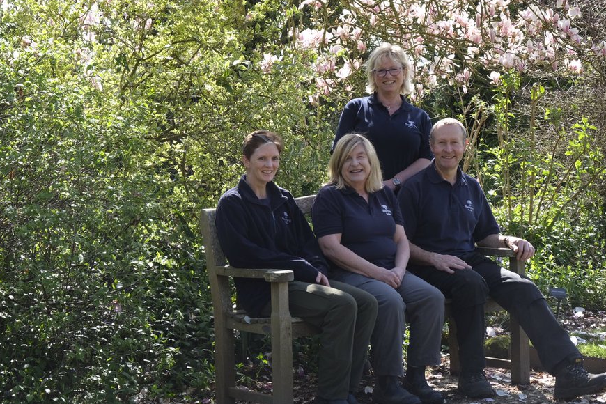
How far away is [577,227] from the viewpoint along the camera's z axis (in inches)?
327

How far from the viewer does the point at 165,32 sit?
19.7 feet

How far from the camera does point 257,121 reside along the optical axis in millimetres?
5792

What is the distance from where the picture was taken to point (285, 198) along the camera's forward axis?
4.87 m

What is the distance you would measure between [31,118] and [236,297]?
5.27 ft

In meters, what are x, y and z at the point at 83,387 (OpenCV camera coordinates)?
(-1.08, 0.91, 4.52)

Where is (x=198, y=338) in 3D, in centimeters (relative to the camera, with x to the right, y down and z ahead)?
(-61, 80, 540)

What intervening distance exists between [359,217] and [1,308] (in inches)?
74.0

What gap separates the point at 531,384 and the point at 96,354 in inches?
96.4

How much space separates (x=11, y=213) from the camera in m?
4.14

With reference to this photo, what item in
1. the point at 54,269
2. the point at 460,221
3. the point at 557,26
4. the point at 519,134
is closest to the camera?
the point at 54,269

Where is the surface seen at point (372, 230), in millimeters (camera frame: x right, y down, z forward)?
(368, 150, 4924)

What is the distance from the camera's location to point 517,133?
31.3ft

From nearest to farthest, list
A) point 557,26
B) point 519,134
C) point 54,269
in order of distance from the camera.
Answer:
point 54,269, point 557,26, point 519,134

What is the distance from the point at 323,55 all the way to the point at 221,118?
2.17m

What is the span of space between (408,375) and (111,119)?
2043mm

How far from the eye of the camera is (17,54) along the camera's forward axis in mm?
4590

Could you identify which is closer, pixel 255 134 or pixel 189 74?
pixel 255 134

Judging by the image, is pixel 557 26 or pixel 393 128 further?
pixel 557 26

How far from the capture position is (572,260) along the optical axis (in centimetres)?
802

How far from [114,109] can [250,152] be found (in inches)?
33.7

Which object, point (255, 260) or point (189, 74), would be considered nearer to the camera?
point (255, 260)

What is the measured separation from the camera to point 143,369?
195 inches
